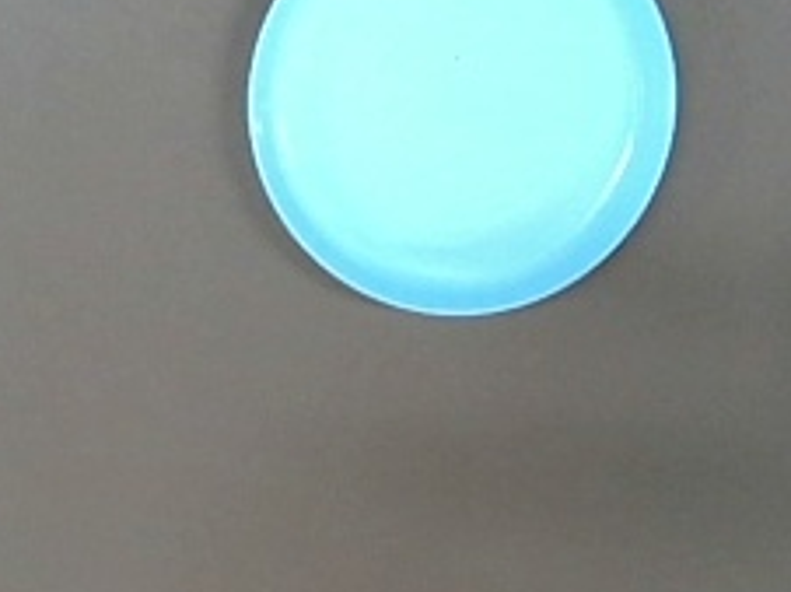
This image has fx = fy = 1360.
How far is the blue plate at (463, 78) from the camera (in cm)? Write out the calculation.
Real span: about 18.6 cm
Edge pixels: (250, 99), (677, 99)
Apparent span = 677 - 250 = 427 px
Depth = focal length * real span / apparent span = 1360 * 18.6 / 427 = 59.2 cm
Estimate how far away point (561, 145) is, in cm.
60.4
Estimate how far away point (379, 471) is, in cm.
63.8
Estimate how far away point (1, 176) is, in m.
0.615
